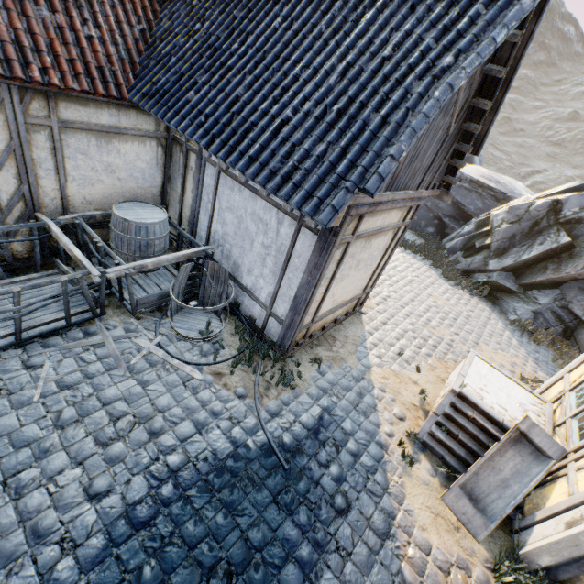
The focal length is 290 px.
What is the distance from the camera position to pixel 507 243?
10690 mm

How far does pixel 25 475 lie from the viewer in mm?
3055

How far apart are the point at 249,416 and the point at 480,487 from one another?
11.7 feet

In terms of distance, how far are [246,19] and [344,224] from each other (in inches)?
141

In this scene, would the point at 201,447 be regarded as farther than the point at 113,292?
No

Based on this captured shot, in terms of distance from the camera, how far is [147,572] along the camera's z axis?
278 cm

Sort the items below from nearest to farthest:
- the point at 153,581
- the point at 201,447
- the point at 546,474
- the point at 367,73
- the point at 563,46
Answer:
the point at 153,581 < the point at 367,73 < the point at 201,447 < the point at 546,474 < the point at 563,46

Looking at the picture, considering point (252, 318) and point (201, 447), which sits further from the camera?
point (252, 318)

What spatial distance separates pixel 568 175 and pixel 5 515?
54.1 m

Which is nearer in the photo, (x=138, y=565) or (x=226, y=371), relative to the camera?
(x=138, y=565)

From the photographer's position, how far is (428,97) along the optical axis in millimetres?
3055

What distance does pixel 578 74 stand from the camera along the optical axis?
64701mm

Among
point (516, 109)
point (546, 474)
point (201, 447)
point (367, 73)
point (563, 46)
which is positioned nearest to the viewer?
point (367, 73)

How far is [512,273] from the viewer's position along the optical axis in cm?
1049

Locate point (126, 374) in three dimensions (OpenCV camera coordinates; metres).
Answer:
(-2.39, 1.19, 4.25)

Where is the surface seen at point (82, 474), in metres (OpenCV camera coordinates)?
(-2.28, 1.99, 3.20)

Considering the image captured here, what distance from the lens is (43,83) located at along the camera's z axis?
3976 mm

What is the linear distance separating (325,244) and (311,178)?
3.68ft

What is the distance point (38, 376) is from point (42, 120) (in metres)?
3.64

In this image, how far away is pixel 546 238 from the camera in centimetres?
984

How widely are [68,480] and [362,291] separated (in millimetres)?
5765

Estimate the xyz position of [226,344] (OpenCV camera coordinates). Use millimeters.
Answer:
(-1164, 937, 5259)

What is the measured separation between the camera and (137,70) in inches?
193
